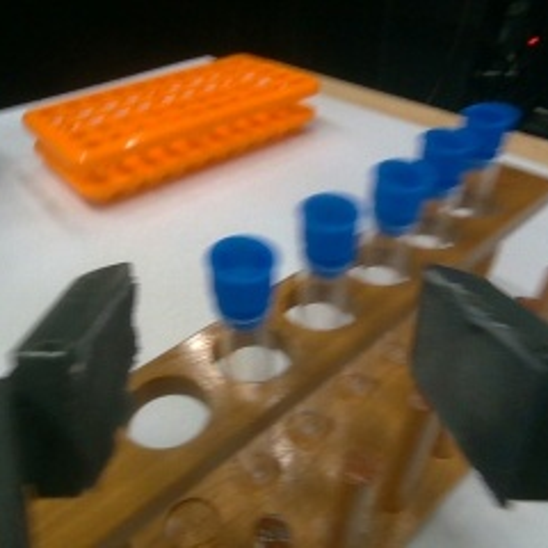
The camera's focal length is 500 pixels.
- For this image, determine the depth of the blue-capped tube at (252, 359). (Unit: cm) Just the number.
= 12.7
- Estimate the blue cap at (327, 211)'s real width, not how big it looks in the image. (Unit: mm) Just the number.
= 13
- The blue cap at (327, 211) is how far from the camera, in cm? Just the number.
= 13.0
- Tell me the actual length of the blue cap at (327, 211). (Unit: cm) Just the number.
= 2.1
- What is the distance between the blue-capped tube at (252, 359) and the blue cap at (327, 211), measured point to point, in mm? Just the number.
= 43
